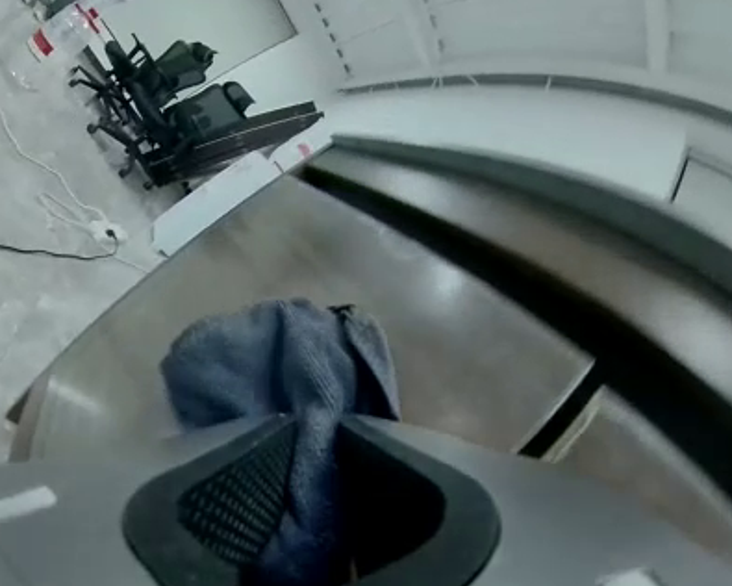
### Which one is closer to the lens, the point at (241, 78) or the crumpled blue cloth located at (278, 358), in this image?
the crumpled blue cloth located at (278, 358)

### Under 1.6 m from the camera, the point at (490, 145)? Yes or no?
yes

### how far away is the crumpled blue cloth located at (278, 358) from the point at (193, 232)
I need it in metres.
1.64 m

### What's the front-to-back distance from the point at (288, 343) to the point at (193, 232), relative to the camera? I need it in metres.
1.28 m

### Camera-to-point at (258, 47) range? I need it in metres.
2.64 m

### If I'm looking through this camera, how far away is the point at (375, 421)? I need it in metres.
0.10 m

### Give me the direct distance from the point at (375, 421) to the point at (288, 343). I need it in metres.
0.04 m

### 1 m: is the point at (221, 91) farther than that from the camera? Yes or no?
yes

